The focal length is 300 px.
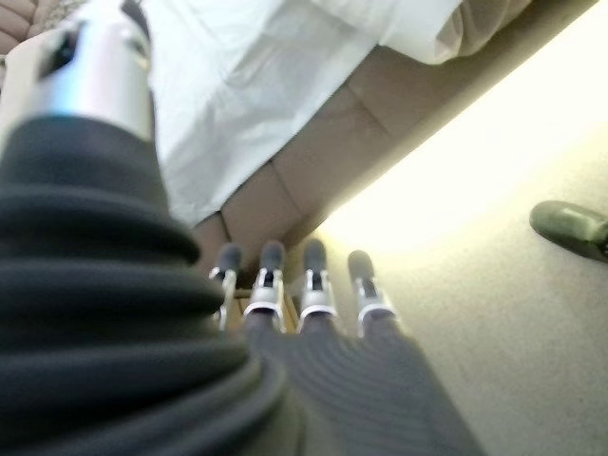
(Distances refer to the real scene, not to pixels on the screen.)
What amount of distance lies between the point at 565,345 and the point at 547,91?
41.6cm

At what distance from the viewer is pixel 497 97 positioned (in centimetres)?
49.8

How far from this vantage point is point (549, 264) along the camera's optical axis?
472 millimetres

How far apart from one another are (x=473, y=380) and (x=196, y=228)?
24.51 inches

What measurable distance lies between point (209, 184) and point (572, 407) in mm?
705

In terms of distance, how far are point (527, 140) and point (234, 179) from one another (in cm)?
55.5

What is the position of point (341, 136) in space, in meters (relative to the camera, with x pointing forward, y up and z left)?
(0.534, 0.129, -0.106)

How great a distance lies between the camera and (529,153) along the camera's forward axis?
1.731ft

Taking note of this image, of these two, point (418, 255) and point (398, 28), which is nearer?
point (398, 28)

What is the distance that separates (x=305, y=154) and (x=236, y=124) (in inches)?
5.70

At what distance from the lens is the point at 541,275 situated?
0.47 m

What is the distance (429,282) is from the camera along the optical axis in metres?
0.56

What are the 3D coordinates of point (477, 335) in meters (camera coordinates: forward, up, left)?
(0.504, -0.212, -0.323)

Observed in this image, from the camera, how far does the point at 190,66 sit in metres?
0.60

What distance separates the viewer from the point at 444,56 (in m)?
0.38

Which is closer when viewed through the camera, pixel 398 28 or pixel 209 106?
pixel 398 28

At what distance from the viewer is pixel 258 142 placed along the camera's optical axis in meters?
0.60

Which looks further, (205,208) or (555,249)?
(205,208)

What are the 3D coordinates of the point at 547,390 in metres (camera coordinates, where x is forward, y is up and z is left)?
(0.437, -0.264, -0.382)

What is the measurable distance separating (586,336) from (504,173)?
27.1cm

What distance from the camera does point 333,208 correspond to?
0.57 meters
